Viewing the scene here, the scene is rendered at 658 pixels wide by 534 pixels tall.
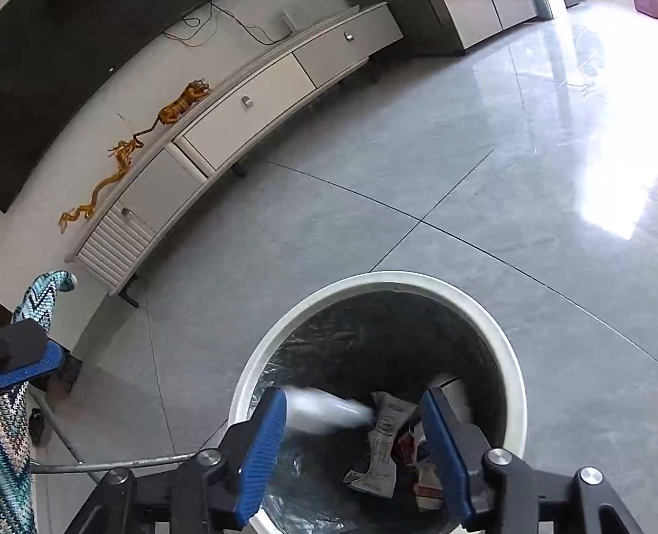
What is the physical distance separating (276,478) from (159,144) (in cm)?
122.2

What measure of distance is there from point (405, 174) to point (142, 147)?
1112mm

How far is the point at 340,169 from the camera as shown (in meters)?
1.010

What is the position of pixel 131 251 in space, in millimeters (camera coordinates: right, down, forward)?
(-810, -91, 1161)

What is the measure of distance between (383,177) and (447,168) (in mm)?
179

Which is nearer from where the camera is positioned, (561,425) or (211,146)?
(561,425)

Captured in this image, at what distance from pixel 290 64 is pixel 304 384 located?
132.0 centimetres

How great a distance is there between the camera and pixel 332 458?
0.314 meters

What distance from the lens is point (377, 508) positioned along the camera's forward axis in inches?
11.18

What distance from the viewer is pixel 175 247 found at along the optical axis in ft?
4.502

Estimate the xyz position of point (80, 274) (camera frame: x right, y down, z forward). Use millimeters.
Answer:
(-1251, -16, 1283)

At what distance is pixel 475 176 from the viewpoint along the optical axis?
27.16 inches

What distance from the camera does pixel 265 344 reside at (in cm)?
30.5

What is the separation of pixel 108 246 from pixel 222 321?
0.704m

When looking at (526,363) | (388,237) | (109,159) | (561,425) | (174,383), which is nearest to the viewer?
(561,425)

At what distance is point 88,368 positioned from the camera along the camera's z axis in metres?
1.272

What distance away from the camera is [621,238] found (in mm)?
411

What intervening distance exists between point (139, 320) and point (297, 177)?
0.846 meters

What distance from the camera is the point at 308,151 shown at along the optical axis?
48.24 inches

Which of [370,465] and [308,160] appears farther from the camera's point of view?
[308,160]

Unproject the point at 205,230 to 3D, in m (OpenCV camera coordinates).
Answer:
(-0.510, -0.161, 1.284)

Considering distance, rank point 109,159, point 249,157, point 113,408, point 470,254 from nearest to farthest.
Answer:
point 470,254 < point 113,408 < point 109,159 < point 249,157

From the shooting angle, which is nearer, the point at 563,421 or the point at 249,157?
the point at 563,421
